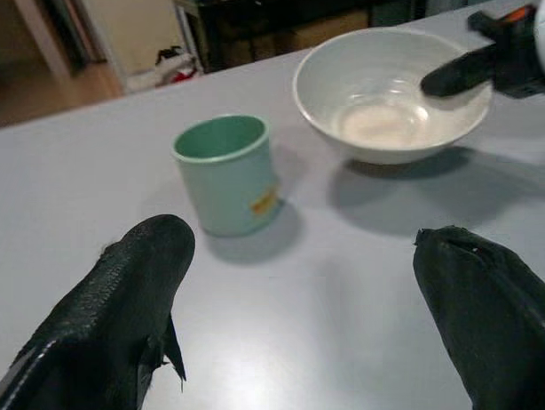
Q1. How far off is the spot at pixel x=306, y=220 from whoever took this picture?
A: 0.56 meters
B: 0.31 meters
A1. B: 0.31 meters

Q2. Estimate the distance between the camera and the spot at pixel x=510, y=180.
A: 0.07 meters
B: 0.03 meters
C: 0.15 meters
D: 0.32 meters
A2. D: 0.32 meters

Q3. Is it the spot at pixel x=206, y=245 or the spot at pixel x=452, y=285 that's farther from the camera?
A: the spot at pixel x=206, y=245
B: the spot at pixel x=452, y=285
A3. A: the spot at pixel x=206, y=245

